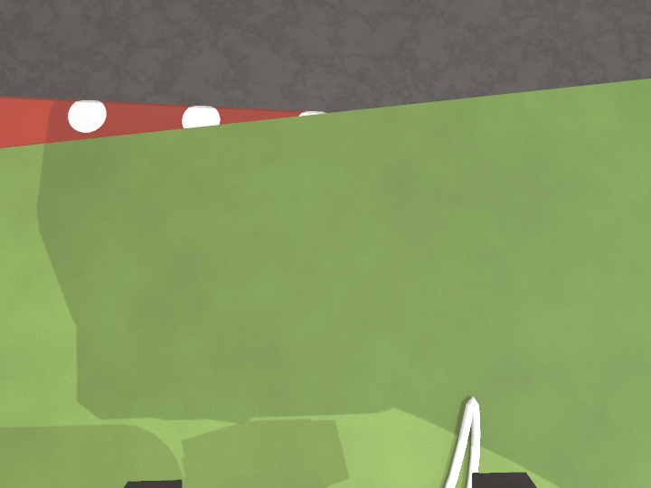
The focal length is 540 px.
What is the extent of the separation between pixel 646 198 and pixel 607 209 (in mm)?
18

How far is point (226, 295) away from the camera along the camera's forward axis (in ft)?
0.707

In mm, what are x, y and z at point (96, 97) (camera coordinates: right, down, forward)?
(-527, -338, 1234)

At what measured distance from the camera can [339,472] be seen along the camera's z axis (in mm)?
203

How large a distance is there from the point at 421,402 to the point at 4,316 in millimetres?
168

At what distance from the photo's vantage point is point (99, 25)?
1270mm

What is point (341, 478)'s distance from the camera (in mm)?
203

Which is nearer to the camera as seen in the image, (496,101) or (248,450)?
(248,450)

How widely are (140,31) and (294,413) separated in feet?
4.191

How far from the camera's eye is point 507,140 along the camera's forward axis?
231mm

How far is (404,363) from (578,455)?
0.243ft

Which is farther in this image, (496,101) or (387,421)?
(496,101)

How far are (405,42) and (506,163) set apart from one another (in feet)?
3.748

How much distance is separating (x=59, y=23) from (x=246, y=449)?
1361mm

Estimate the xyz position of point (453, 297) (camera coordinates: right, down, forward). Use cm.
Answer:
(5.2, 2.2, 21.7)

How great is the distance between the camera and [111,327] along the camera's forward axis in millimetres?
212

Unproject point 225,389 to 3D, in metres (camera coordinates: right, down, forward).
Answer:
(-0.039, 0.056, 0.208)

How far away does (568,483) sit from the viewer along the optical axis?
8.02 inches

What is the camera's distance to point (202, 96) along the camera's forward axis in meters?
1.239

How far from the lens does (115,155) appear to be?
0.743ft
